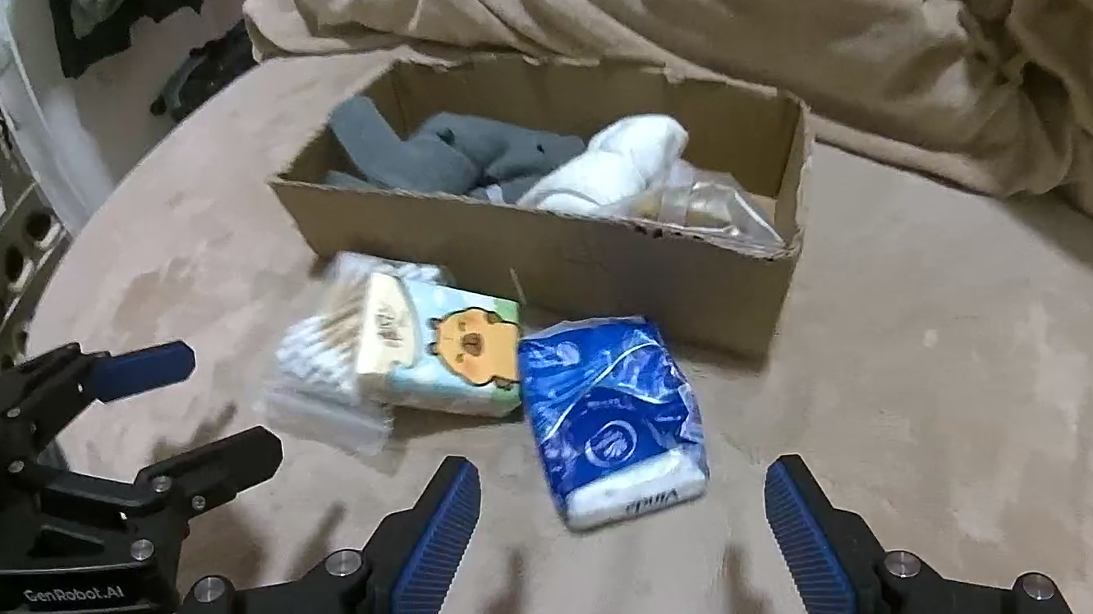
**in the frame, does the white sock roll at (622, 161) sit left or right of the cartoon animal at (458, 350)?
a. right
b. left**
a.

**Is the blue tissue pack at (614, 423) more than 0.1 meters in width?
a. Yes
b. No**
b.

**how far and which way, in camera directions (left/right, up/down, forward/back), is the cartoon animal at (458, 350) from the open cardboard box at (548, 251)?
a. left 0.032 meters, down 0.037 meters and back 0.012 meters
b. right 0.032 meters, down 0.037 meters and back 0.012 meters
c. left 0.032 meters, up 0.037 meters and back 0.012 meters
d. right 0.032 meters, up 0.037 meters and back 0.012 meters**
a.

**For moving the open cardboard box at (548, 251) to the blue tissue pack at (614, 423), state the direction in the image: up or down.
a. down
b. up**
a.

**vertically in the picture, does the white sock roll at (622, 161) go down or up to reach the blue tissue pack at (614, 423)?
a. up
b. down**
b.

